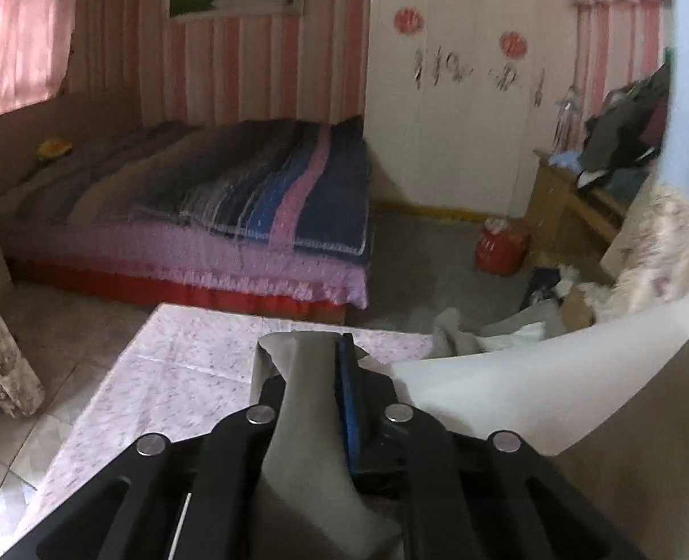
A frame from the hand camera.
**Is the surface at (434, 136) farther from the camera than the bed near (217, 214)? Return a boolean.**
true

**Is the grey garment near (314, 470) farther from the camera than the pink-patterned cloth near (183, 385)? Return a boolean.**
false

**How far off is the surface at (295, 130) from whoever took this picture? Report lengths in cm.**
244.1 cm

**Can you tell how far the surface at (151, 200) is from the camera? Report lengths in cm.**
125.4 cm

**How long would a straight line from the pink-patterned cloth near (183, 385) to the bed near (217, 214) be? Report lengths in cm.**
95.9 cm

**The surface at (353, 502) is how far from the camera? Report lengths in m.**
0.065 m

